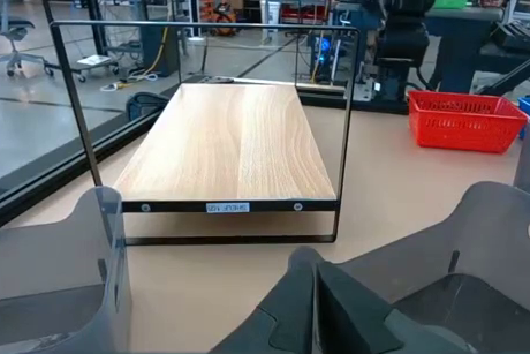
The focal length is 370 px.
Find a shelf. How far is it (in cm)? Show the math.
Location: (232, 145)
Edges: (140, 143), (315, 141)
Apparent size = √((315 − 140)² + (143 − 141)²) = 175 px
Real size ≈ 19.3 cm
Distance from the camera = focal length × real size / apparent size = 370 × 19.3 / 175 = 40.8 cm
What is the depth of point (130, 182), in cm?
33.4
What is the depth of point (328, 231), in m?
0.355
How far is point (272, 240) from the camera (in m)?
0.346
